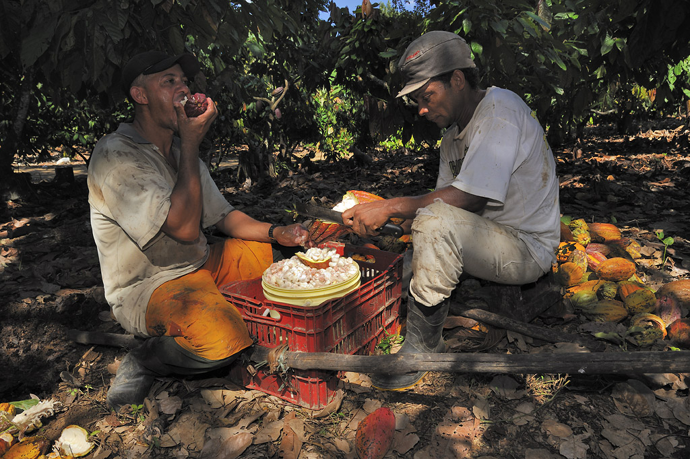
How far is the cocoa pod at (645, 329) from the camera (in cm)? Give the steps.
Endpoints: (627, 331), (666, 331)
Actual span ≈ 20.7 cm
Apparent span = 666 - 627 = 39 px
Focal length ≈ 480 px
Distance = focal length × actual span / apparent span = 480 × 20.7 / 39 = 254.8 cm
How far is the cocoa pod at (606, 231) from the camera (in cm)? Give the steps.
Endpoints: (589, 231), (620, 232)
Actual span ≈ 25.3 cm
Apparent span = √((620 - 589)² + (232 - 231)²) = 31 px
Distance = focal length × actual span / apparent span = 480 × 25.3 / 31 = 391.7 cm
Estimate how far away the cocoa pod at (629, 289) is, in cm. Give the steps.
Endpoints: (620, 299), (641, 284)
Actual span ≈ 15.9 cm
Apparent span = √((641 - 620)² + (299 - 284)²) = 26 px
Distance = focal length × actual span / apparent span = 480 × 15.9 / 26 = 293.5 cm
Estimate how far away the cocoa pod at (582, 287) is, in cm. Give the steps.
Endpoints: (566, 291), (605, 282)
Actual span ≈ 25.9 cm
Apparent span = √((605 - 566)² + (291 - 282)²) = 40 px
Distance = focal length × actual span / apparent span = 480 × 25.9 / 40 = 310.8 cm
